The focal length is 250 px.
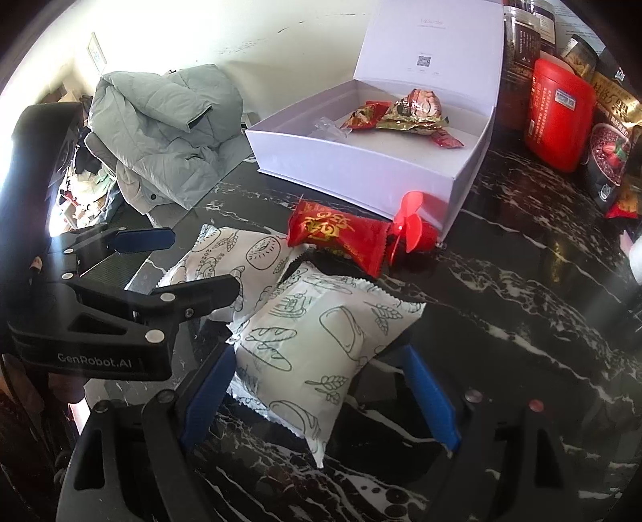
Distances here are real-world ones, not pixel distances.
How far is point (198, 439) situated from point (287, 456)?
0.241ft

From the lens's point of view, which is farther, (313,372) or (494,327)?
(494,327)

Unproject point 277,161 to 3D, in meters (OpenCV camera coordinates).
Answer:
(-0.043, -0.123, 0.239)

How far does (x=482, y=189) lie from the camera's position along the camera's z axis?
0.649ft

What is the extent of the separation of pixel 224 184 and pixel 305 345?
259mm

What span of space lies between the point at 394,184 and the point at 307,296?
10.7 centimetres

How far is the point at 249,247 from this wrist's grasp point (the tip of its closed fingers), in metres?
0.080

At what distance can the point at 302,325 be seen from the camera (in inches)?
4.41

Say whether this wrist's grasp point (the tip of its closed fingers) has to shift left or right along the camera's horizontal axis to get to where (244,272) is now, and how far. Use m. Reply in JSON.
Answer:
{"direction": "left", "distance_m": 0.048}

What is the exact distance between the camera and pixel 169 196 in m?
0.565

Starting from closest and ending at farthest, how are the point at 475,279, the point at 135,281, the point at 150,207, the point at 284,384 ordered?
the point at 284,384 → the point at 475,279 → the point at 135,281 → the point at 150,207

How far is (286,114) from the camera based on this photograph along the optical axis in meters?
0.256

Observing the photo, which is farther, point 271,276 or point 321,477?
point 271,276

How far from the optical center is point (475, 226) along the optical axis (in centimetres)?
17.7

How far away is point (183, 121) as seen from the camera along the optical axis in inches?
20.18

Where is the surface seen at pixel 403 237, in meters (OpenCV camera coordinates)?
(0.058, -0.028, 0.160)

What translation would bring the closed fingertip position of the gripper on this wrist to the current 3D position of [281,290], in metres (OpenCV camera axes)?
(-0.022, -0.030, 0.010)

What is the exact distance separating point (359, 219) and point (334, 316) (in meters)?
0.087

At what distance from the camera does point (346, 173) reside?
0.190 metres

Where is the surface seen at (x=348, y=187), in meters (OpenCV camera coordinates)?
(0.026, -0.078, 0.202)

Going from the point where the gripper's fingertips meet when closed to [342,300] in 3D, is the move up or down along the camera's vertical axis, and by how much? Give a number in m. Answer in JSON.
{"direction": "up", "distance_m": 0.025}

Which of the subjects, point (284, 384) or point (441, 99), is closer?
point (284, 384)

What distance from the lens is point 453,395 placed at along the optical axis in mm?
73

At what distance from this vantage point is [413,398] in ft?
0.401

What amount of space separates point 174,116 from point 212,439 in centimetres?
75.4

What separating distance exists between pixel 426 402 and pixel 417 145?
10.86 inches

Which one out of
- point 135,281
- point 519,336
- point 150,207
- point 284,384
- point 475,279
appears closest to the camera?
point 284,384
